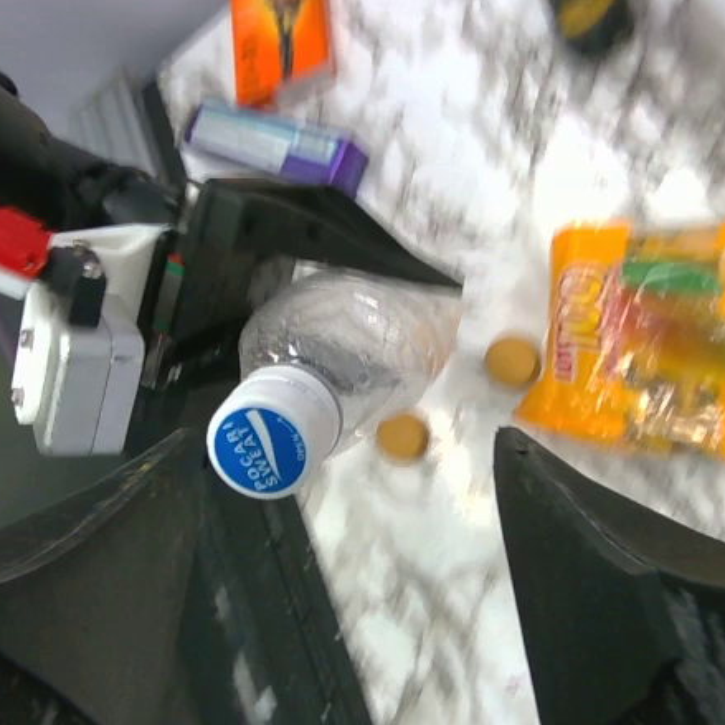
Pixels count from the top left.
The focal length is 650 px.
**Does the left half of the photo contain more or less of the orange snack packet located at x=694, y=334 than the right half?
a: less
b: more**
a

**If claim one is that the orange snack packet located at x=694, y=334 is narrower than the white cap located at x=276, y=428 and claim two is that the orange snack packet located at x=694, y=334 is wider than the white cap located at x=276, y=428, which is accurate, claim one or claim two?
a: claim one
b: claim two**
b

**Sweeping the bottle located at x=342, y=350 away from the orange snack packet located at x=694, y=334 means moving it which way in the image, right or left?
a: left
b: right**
a

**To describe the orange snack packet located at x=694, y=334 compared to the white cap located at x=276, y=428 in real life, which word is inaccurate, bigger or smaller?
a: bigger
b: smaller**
b

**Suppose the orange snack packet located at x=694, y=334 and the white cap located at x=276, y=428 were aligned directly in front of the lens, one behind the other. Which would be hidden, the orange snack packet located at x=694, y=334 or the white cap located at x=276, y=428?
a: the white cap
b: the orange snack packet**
b

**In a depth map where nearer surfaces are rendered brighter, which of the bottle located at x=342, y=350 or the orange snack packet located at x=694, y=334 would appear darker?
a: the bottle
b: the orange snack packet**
b

